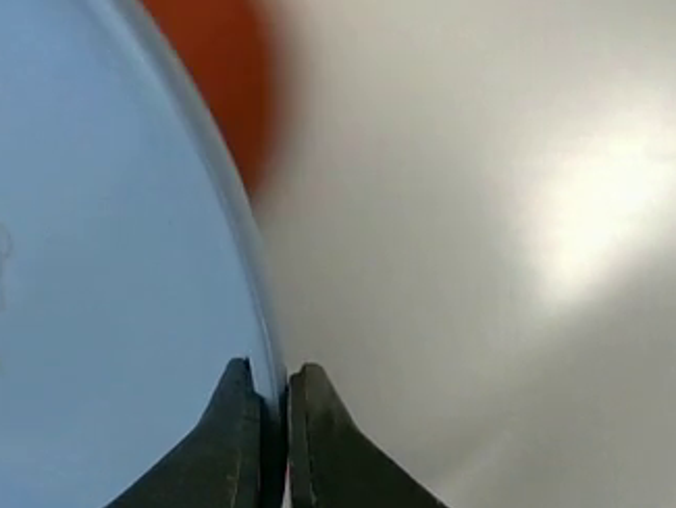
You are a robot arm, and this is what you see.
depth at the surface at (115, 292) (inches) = 6.4
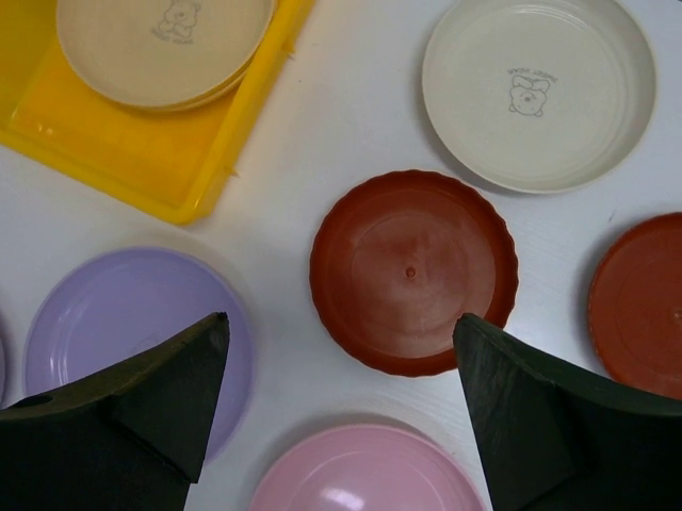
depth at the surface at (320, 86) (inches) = 15.2
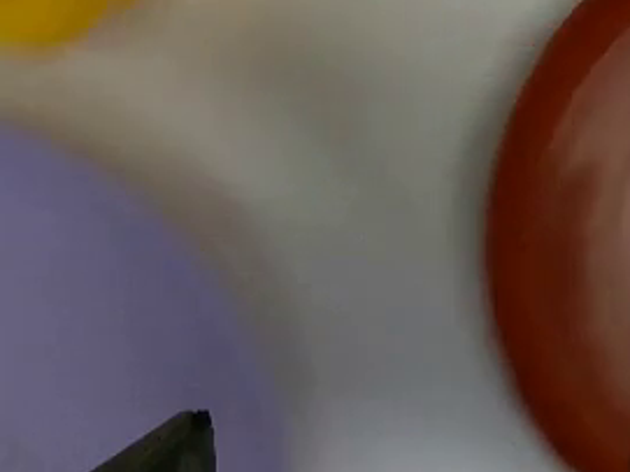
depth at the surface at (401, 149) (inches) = 9.7
